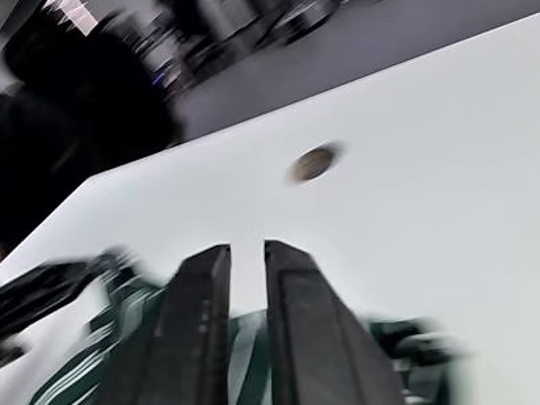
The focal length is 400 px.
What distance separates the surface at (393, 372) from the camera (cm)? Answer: 6.4 centimeters
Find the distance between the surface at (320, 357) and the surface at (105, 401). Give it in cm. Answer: 3.3 centimeters
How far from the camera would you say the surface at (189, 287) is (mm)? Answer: 74 millimeters
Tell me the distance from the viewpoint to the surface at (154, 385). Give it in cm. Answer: 6.1 centimeters
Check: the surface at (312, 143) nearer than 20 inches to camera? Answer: yes
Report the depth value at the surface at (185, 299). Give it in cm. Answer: 7.1 centimeters
